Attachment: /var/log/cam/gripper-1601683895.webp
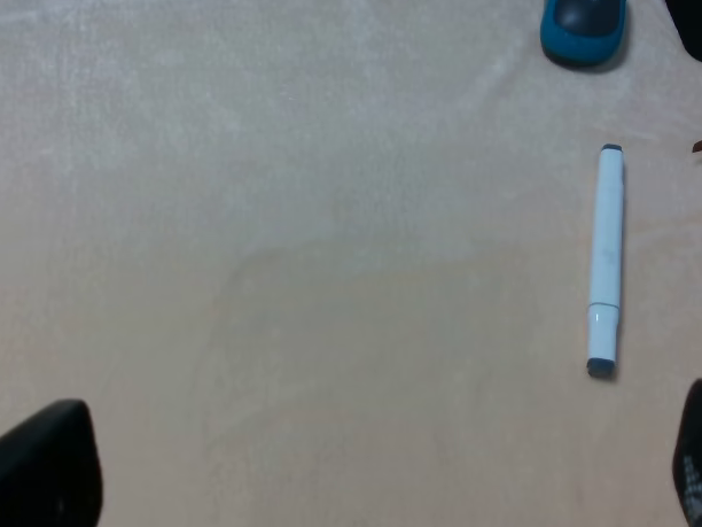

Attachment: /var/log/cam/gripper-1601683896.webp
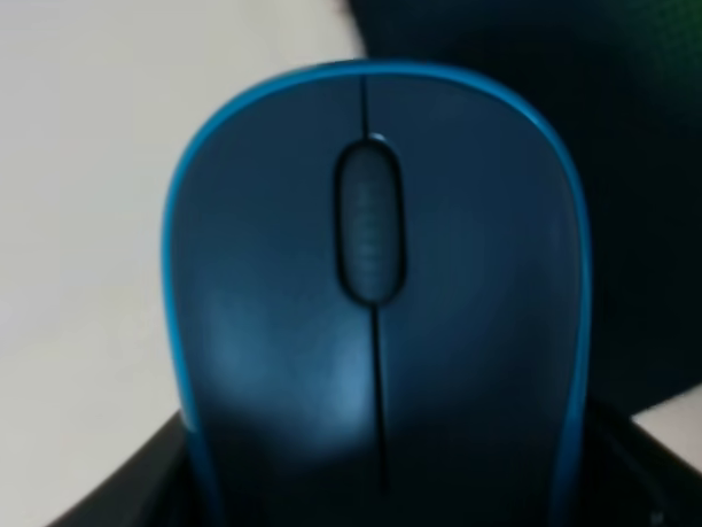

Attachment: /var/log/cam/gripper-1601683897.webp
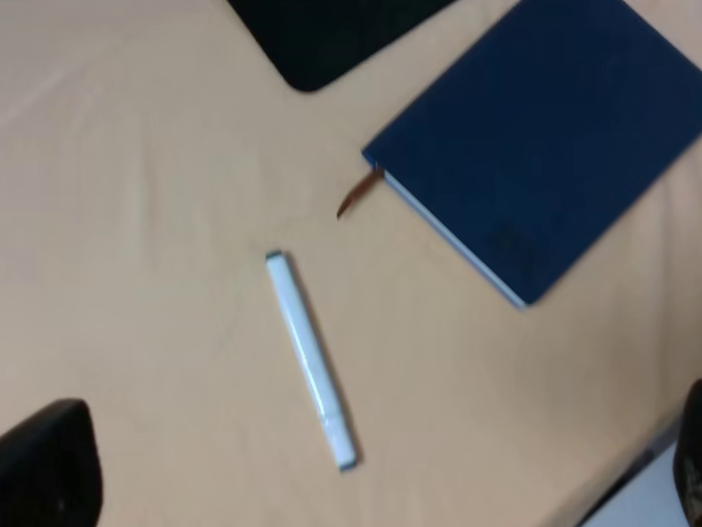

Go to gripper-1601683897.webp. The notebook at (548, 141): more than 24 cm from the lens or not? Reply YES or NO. YES.
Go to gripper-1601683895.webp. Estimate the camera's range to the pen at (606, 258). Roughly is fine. Estimated at 40 cm.
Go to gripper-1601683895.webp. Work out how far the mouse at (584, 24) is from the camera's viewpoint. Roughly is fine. Its depth is about 47 cm.
